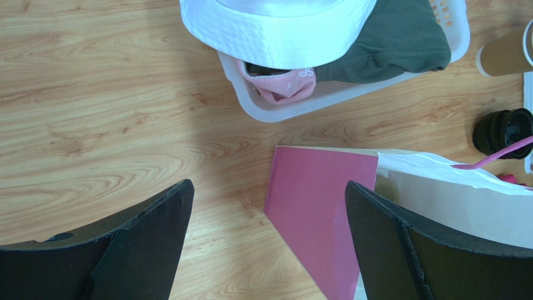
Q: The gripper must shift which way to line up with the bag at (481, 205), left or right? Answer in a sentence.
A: Aligning the TCP with the bag at (481, 205) requires a shift to the right.
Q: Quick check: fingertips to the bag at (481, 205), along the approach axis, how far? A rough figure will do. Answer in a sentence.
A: The approach-axis offset between the TCP and the bag at (481, 205) is 3 in.
